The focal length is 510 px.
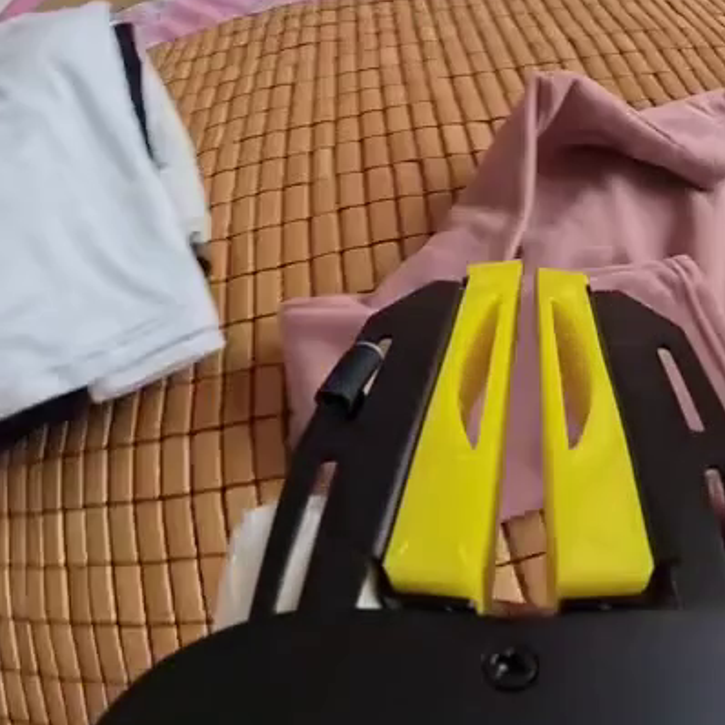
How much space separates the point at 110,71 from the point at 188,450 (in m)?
0.25

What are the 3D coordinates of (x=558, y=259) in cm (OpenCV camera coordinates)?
(13.0, -6.8, 32.2)

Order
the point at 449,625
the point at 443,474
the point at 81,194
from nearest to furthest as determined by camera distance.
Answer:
the point at 449,625
the point at 443,474
the point at 81,194

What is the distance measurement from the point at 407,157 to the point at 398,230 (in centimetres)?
7.6

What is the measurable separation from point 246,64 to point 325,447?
22.63 inches

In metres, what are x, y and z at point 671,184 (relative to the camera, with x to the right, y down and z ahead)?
(0.232, -0.134, 0.325)

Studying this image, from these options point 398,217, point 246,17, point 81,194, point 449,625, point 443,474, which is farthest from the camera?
point 246,17

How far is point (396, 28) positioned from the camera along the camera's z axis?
1.666ft

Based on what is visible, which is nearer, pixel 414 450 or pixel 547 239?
pixel 414 450

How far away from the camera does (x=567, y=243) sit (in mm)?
327

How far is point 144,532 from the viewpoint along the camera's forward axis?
1.082 ft

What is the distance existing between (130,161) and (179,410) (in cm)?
16.3

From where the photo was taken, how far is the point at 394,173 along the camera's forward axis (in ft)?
1.32

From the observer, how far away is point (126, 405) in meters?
0.37

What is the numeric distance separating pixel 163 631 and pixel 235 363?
182 mm

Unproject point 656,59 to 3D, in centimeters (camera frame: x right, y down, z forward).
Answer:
(29.0, -31.3, 40.4)

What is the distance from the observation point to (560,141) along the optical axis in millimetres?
345

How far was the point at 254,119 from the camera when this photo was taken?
47.4 cm

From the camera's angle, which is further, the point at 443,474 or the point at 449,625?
the point at 443,474

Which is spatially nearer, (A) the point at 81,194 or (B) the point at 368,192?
(A) the point at 81,194

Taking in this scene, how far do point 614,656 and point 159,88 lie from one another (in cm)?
47.6

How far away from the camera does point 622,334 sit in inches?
3.55

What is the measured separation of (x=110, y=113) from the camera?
294 millimetres
